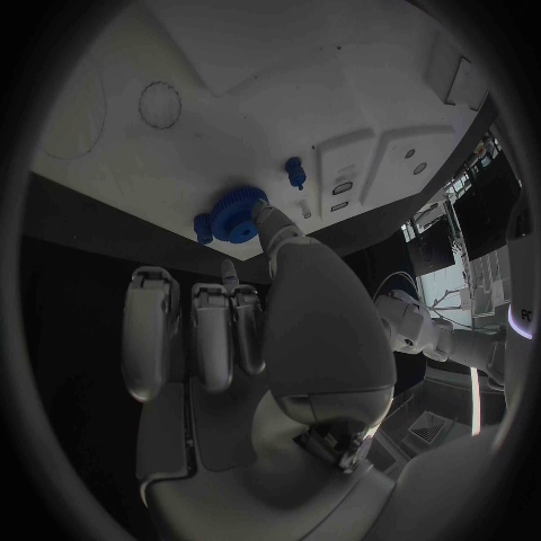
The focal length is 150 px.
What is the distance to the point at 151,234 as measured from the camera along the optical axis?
0.143 m

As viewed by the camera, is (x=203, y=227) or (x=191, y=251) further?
(x=191, y=251)

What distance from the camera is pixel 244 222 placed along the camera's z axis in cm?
14.0

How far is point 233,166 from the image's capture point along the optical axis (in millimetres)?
103

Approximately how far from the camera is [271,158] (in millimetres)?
105

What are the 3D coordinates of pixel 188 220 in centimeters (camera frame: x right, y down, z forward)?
(-8.1, -4.1, 14.2)

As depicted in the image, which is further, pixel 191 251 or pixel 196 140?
pixel 191 251

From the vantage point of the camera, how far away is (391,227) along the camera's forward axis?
37.2 cm

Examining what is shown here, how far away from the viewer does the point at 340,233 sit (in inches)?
12.53

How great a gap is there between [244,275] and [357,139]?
14.37 inches

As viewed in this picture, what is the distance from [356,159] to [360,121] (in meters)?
0.034

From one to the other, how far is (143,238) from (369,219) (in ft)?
1.290

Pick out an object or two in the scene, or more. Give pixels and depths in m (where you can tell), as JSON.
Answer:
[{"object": "white board", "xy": [283, 69]}, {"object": "gear", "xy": [233, 213], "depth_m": 0.131}]

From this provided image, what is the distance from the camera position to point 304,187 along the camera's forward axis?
5.75 inches

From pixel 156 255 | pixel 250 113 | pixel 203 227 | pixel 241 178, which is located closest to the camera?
pixel 250 113

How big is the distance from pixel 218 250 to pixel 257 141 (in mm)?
164

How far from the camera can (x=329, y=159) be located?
0.107 meters

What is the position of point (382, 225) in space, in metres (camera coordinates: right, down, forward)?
(0.325, -0.098, 0.343)
